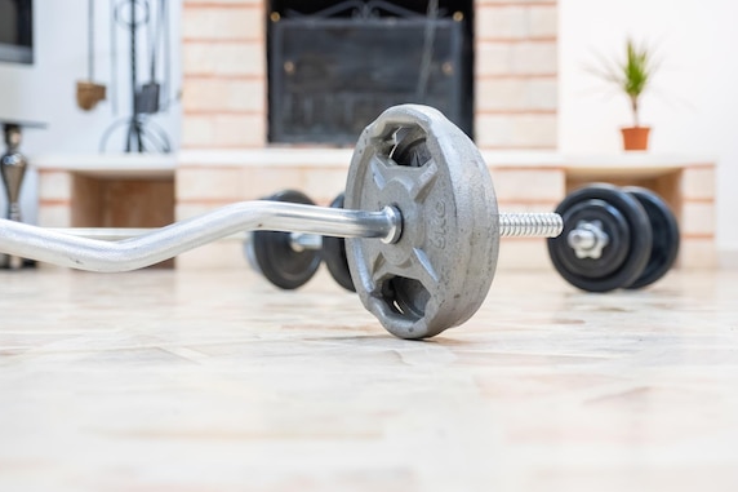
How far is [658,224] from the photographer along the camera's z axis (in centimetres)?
212

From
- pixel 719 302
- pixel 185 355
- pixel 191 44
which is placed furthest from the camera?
pixel 191 44

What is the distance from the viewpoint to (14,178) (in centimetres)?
320

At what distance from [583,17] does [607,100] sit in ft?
1.19

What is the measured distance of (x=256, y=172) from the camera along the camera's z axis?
10.3 feet

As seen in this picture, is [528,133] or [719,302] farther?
[528,133]

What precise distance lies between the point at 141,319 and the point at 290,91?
2.14m

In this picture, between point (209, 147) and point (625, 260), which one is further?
point (209, 147)

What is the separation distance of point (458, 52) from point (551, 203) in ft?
2.34

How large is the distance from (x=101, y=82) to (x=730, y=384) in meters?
3.32

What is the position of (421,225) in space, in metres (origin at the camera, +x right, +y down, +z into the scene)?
(0.06, -0.02, 0.99)

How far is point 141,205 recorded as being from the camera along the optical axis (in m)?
3.68

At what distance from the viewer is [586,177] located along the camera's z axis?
11.5 feet

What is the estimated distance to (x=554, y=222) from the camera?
1147mm

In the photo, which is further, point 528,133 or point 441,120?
point 528,133

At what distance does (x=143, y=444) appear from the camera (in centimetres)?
54

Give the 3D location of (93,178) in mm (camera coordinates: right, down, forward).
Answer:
(-1105, -269, 3541)

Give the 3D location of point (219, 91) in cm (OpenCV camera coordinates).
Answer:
(-54, -57, 322)

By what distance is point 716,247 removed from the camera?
139 inches

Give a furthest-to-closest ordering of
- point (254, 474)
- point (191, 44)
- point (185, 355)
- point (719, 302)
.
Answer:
point (191, 44)
point (719, 302)
point (185, 355)
point (254, 474)

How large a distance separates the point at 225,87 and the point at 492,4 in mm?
1022

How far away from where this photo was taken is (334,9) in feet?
11.6

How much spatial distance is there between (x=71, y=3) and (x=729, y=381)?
11.3 ft
